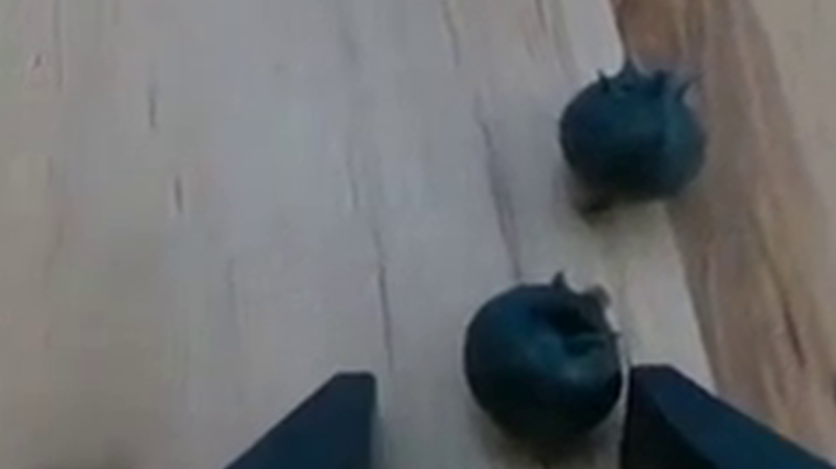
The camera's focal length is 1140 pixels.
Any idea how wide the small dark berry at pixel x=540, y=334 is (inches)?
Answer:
0.5 in
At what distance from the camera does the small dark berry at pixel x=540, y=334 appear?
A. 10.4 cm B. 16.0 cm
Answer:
A
